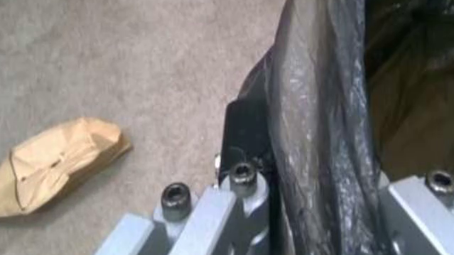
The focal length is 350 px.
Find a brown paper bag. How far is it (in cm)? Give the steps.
Pixel: (49, 165)
Edges: (27, 139), (62, 194)
Apparent span = √((62 - 27)² + (194 - 139)²) = 65 px
True span ≈ 9.7 cm
Depth = focal length · true span / apparent span = 350 · 9.7 / 65 = 52.2 cm
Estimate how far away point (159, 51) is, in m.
0.772
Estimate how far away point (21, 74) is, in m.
0.687
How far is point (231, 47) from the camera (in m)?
0.785
